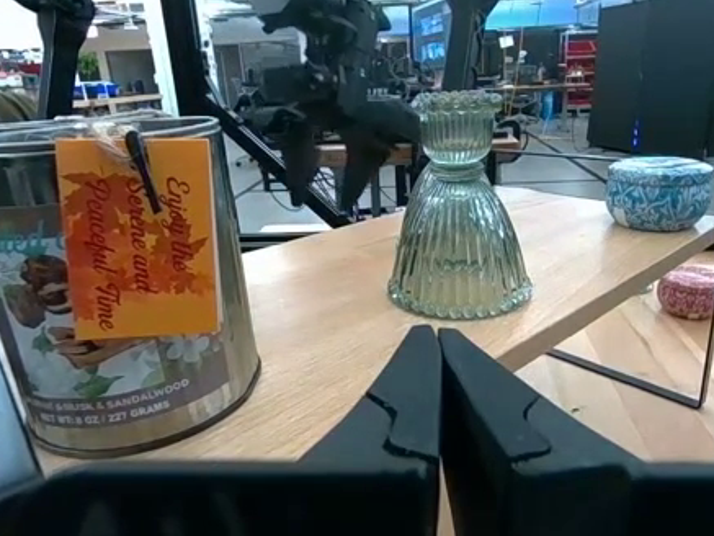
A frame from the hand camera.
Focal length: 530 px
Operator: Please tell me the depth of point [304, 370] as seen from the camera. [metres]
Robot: 0.199
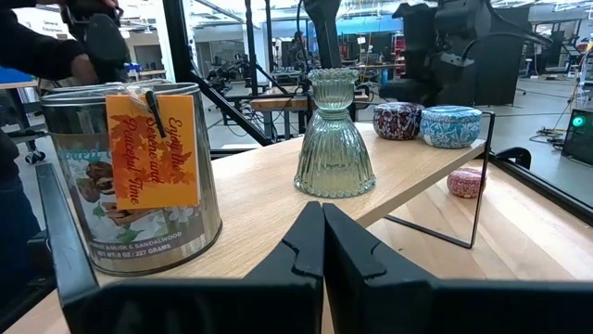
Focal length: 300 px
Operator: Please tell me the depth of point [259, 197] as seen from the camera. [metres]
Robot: 0.241
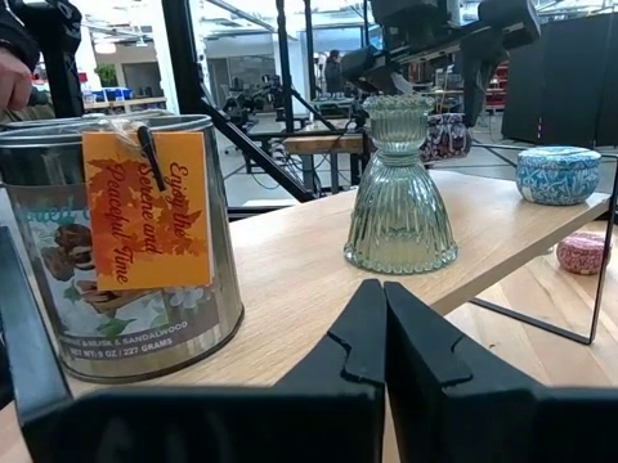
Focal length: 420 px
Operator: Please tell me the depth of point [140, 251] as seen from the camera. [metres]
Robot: 0.137
